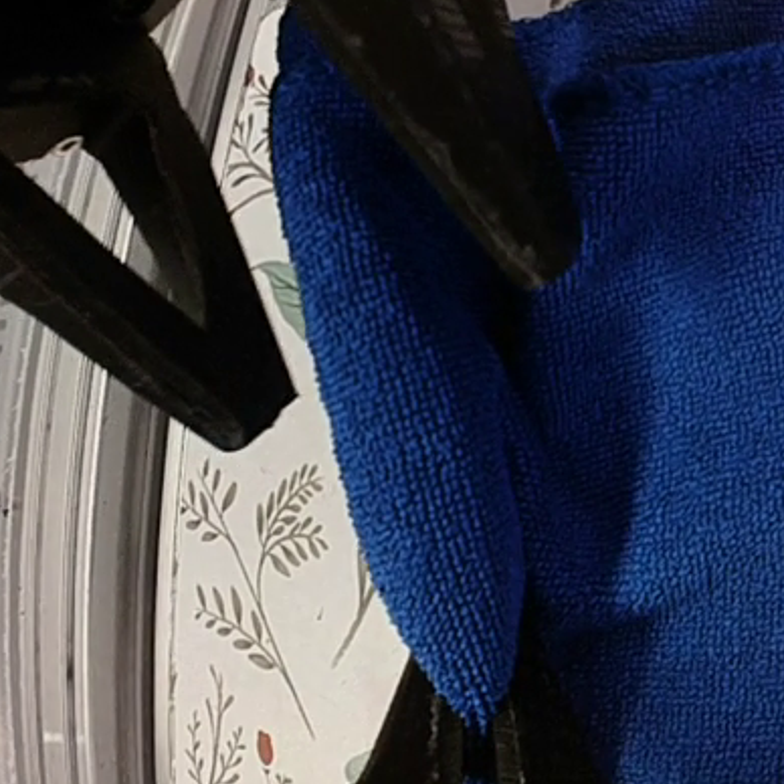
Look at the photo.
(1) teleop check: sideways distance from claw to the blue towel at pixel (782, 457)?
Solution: 4 centimetres to the right
